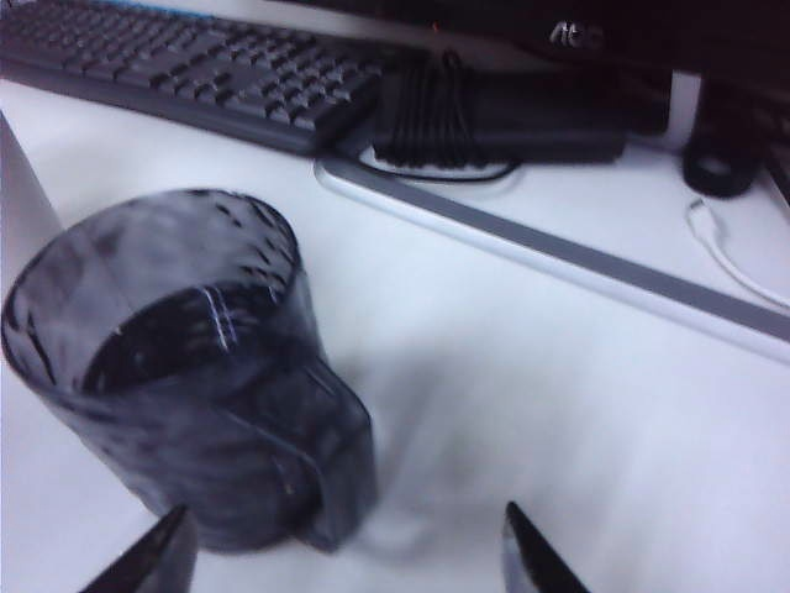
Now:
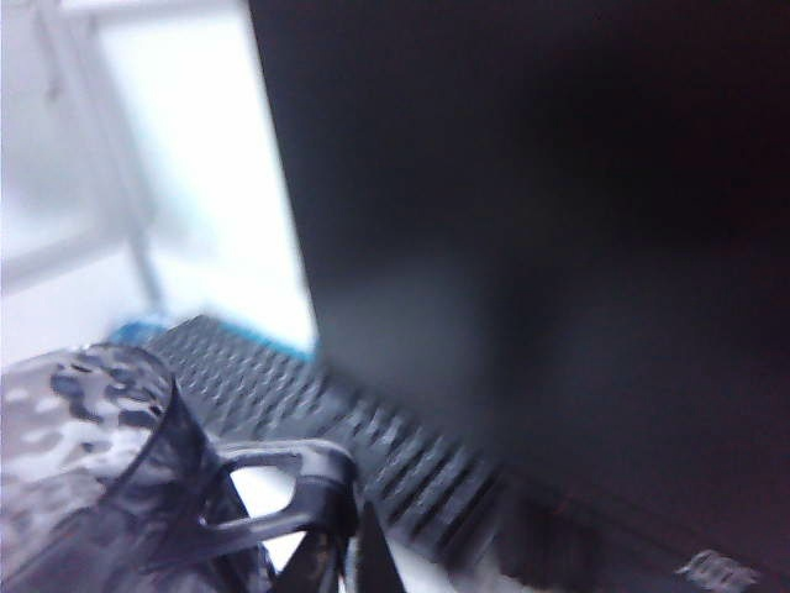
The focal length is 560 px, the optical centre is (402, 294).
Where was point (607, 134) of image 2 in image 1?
out of view
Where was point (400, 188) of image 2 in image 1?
out of view
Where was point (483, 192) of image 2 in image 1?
out of view
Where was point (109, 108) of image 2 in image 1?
out of view
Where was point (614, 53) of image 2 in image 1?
out of view
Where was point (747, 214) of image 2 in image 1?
out of view
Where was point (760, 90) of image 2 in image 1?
out of view
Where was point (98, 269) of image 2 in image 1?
out of view
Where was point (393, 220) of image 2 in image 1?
out of view
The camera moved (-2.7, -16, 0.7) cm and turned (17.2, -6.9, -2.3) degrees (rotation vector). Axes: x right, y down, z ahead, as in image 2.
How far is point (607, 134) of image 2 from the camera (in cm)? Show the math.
Match in image 1: out of view, so can't triangulate
Depth by eye ≈ 19.9 cm
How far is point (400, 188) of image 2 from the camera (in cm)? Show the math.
Match in image 1: out of view, so can't triangulate
Depth by eye ≈ 28.1 cm
